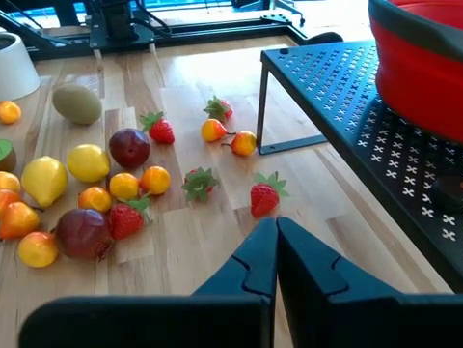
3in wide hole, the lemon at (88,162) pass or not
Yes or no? yes
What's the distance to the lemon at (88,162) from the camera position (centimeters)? 34.7cm
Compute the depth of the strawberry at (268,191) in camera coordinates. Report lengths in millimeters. 332mm
